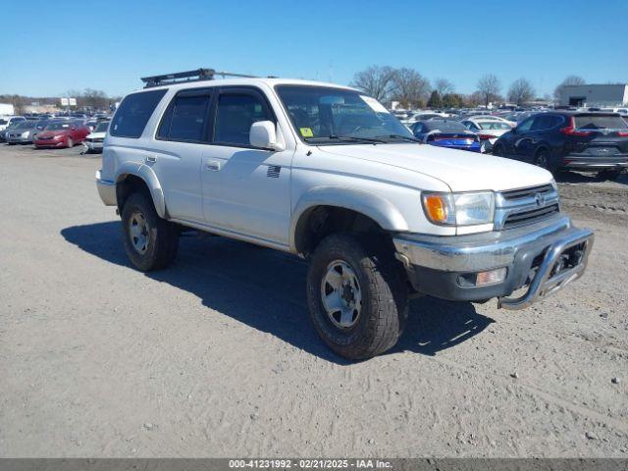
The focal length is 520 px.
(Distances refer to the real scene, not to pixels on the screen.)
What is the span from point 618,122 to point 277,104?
1110 cm

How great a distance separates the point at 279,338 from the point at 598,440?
7.45 ft

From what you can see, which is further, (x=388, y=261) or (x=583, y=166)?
(x=583, y=166)

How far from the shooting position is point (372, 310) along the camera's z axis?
11.6ft

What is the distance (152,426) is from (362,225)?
2.04 m

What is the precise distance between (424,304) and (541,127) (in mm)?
10273

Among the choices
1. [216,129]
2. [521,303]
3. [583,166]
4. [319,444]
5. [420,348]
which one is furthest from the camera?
[583,166]

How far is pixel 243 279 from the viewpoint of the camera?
5.62 meters

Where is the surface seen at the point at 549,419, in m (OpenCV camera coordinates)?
(1.38, 1.08, 3.07)

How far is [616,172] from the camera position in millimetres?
12648

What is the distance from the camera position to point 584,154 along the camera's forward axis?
12047mm

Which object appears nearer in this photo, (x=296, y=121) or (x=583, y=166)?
(x=296, y=121)

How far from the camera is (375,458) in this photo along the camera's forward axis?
2773mm

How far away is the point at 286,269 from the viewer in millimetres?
5953

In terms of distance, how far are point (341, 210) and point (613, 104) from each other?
71.8 metres

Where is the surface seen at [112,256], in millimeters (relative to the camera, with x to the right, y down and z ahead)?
(-2531, 265, 6590)

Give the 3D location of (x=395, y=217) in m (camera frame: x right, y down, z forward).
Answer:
(0.53, -0.12, 3.39)

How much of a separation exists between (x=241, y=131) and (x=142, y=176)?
4.98 ft

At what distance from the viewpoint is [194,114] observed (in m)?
5.20

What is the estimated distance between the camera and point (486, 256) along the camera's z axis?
3.24 metres

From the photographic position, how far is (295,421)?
309 cm

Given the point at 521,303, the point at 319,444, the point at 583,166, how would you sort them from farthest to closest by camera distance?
the point at 583,166
the point at 521,303
the point at 319,444

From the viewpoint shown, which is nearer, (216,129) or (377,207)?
(377,207)
